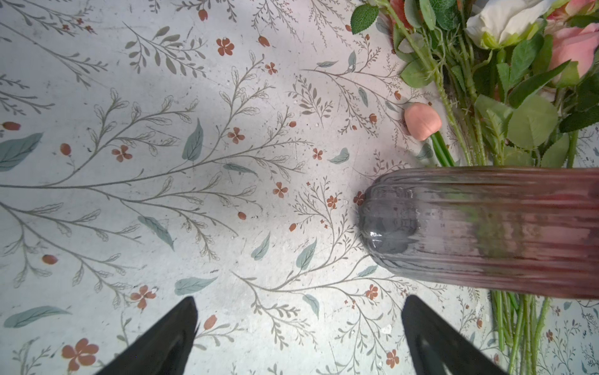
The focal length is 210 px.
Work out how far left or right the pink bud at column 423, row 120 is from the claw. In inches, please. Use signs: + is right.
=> +5.7
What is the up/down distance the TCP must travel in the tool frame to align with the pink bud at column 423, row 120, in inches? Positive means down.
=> -1.8
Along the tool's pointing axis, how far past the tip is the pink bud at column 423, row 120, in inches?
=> 7.3
